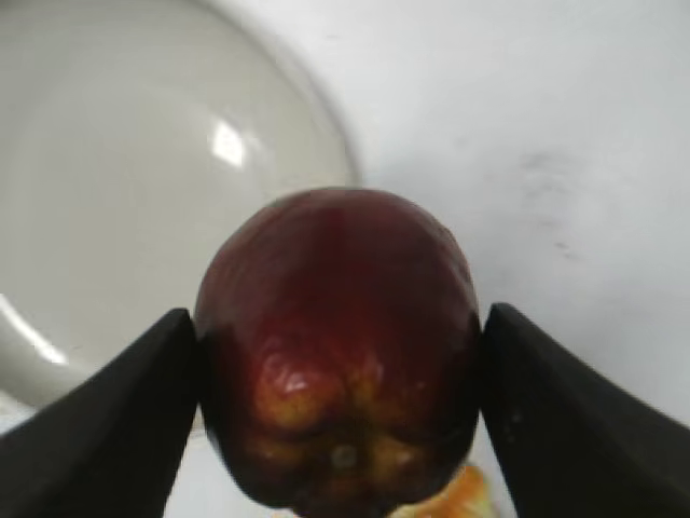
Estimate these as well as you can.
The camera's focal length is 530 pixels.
* **more remote of the surface at (136,144) and the surface at (388,420):** surface at (136,144)
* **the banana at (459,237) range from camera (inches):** Not in this picture.
* **estimated depth of the surface at (521,460) (inches):** 4.0
